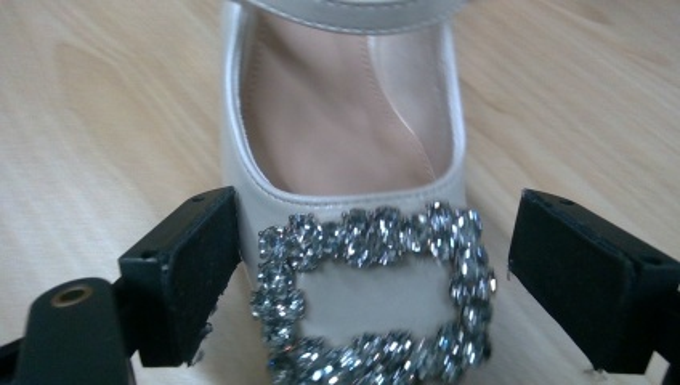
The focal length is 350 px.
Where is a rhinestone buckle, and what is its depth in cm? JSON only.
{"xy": [376, 236], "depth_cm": 9.1}
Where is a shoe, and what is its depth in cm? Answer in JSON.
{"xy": [364, 254], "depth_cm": 9.0}
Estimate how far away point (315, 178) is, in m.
0.123
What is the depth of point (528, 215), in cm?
9.0
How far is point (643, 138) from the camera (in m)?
0.159
